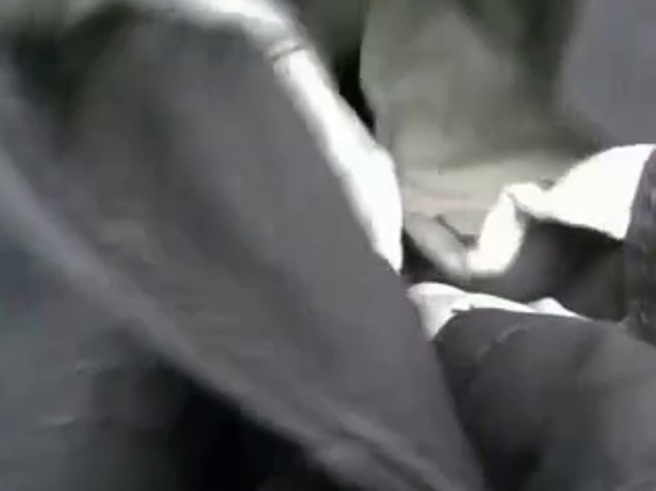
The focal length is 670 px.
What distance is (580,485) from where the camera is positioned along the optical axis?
6.0 centimetres

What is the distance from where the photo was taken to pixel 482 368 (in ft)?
0.30

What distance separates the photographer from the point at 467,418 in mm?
84

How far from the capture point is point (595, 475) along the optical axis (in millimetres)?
61
